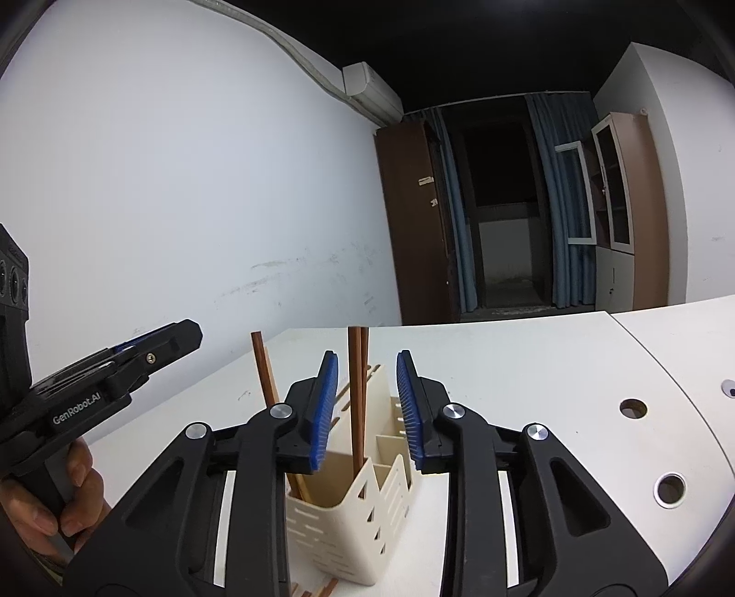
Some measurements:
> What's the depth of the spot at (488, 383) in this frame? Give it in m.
~0.50 m.
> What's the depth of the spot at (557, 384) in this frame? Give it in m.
~0.42 m.
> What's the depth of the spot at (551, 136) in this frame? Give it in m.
~2.08 m.
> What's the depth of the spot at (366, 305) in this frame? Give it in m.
~1.83 m.
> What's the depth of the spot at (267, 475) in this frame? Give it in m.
~0.05 m.
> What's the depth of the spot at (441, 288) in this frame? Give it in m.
~2.22 m.
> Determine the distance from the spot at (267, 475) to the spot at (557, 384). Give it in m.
~0.55 m.
